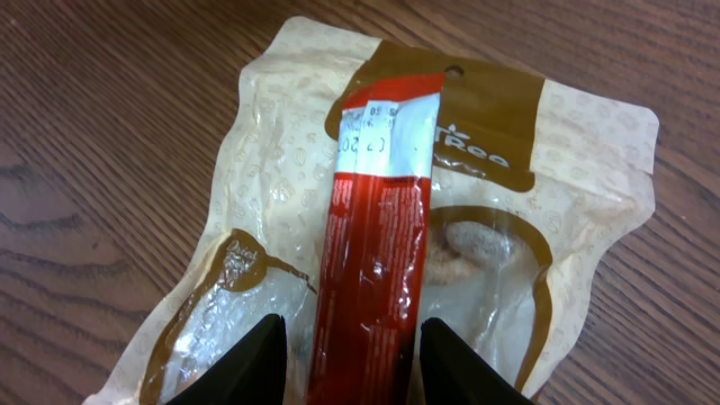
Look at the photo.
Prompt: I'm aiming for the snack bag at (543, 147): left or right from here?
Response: right

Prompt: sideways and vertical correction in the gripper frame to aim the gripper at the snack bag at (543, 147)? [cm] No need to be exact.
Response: 6 right; 4 up

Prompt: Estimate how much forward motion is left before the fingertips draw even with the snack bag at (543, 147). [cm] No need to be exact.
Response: 5

